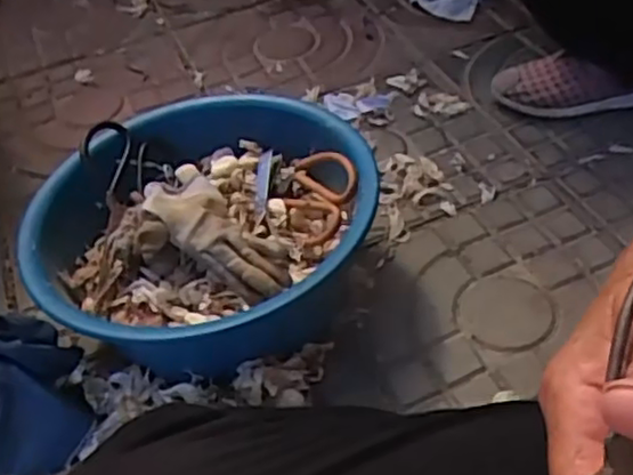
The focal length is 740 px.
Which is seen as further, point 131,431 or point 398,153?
point 398,153

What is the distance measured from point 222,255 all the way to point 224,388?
12.3cm

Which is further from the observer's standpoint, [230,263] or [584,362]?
[230,263]

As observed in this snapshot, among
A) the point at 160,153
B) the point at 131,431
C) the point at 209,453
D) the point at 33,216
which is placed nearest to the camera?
the point at 209,453

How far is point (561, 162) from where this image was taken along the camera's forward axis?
0.83 m

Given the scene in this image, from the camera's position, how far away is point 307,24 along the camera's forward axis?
3.499 ft

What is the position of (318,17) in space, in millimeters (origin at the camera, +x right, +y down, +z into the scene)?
(4, -320, 1088)

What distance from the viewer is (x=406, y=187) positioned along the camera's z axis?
0.84 m

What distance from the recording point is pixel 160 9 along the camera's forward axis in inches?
46.57

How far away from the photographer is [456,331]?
2.346 feet

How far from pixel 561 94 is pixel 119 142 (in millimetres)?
508

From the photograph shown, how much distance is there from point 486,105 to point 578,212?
20.5 centimetres

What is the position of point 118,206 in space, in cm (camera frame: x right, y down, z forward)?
(-19.8, -3.1, 75.7)

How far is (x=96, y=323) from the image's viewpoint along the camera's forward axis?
62.3cm

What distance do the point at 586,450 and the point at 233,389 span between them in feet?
1.59

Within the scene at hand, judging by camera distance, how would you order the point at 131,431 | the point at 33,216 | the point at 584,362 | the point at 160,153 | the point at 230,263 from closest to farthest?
the point at 584,362, the point at 131,431, the point at 230,263, the point at 33,216, the point at 160,153

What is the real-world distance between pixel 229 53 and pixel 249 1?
0.422 feet

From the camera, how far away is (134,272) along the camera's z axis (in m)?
0.72

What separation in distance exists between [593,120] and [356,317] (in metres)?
0.38

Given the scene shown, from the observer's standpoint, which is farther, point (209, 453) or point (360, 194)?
point (360, 194)

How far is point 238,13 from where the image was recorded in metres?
1.13

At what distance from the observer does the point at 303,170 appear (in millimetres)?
763

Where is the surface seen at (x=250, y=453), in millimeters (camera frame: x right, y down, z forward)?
(-25, 81, 280)
